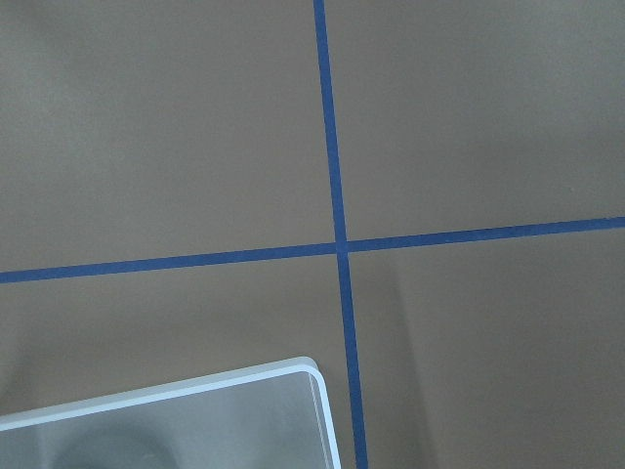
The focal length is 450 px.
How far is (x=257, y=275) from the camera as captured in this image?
40.3 centimetres

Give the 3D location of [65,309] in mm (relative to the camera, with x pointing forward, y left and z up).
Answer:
(405, 221, -64)

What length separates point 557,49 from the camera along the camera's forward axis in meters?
0.42

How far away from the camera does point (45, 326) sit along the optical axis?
1.325 feet

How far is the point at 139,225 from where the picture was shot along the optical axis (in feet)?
1.35

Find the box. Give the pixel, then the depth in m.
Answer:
(243, 414), 0.388 m

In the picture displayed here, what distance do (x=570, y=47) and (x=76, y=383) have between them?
21.18 inches

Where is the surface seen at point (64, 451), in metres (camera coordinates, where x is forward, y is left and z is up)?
(0.389, 0.214, -0.185)

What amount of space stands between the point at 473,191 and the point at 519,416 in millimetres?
196

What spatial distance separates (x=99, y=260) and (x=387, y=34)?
1.103ft

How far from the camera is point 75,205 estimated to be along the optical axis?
16.38 inches

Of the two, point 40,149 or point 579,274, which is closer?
point 579,274

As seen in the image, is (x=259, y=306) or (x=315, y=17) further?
(x=315, y=17)

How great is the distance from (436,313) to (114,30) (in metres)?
0.40

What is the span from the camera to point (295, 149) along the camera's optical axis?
0.41 metres

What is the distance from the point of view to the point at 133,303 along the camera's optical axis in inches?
15.89

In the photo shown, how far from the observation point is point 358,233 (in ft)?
1.33
